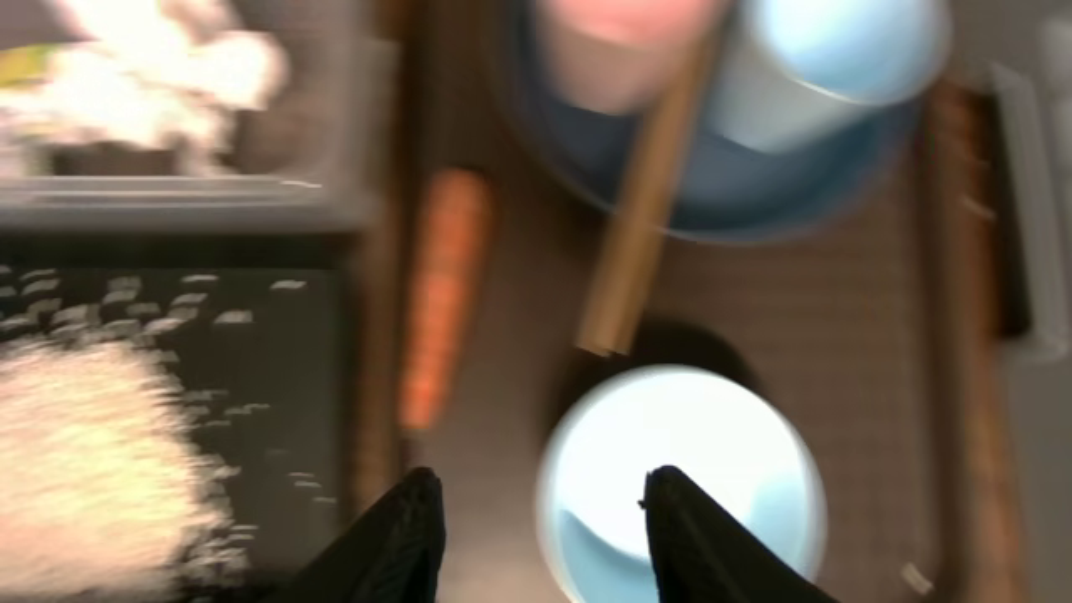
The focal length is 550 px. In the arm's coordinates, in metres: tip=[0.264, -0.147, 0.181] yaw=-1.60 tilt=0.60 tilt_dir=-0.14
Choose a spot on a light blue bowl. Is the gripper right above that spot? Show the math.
Light blue bowl: pixel (667, 416)
Spot straight below the gripper: (510, 417)
Error right in the image ≈ 0.077 m
Error up in the image ≈ 0.002 m
Image right, in the arm's axes = (cos(yaw), sin(yaw)) = (cos(-1.60), sin(-1.60)) = (-0.029, -1.000)
Image up, in the arm's axes = (-sin(yaw), cos(yaw)) = (1.000, -0.029)
Move = error right × image right + error up × image up = 0.077 × (-0.029, -1.000) + 0.002 × (1.000, -0.029) = (0.000, -0.077) m
New position = tip + move = (0.264, -0.147) + (0.000, -0.077) = (0.264, -0.224) m
Length of the move = √(0.000² + (-0.077)²) = 0.077 m
Lined up (within 0.02 m)? 0.077 ≥ 0.02, so no
